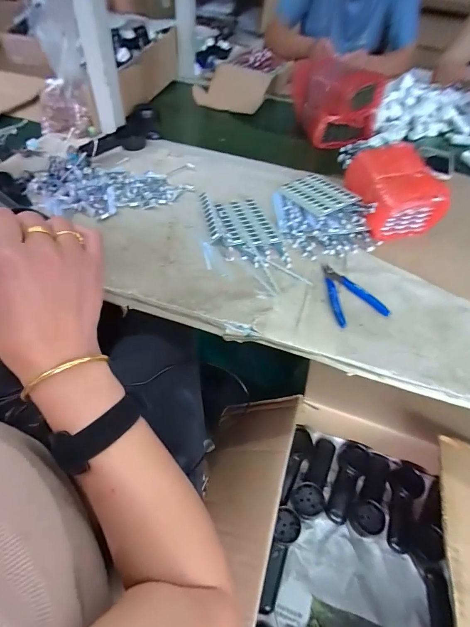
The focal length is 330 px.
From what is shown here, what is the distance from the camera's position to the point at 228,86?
0.963 meters

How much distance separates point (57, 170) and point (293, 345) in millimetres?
553

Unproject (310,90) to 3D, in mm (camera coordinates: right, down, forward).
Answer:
(185, -548, 819)

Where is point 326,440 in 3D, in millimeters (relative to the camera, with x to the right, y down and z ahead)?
(190, 264, 694)

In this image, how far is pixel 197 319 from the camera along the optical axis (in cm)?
47.0

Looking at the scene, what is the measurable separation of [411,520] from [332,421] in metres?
0.239

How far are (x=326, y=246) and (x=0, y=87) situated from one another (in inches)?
41.52

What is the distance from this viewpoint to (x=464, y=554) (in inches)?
18.26

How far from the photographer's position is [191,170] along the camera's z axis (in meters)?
0.689

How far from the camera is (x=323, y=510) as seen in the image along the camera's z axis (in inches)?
24.33

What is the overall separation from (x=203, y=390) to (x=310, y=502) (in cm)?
55.9

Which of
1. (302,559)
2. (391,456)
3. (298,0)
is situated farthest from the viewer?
(298,0)

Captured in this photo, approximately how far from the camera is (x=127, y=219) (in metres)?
0.591

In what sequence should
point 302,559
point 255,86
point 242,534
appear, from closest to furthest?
1. point 242,534
2. point 302,559
3. point 255,86

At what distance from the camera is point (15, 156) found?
2.261ft

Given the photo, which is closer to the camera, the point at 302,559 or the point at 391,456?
the point at 302,559

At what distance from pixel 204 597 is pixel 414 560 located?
567 millimetres

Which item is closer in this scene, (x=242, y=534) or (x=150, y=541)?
(x=150, y=541)

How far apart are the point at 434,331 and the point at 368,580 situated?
442 millimetres

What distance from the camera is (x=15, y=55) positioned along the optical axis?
1013 millimetres

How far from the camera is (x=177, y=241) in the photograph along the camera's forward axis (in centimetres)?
55.8

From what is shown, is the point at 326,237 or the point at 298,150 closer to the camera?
the point at 326,237

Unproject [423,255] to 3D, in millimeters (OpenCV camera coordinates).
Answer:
(438, -135, 776)
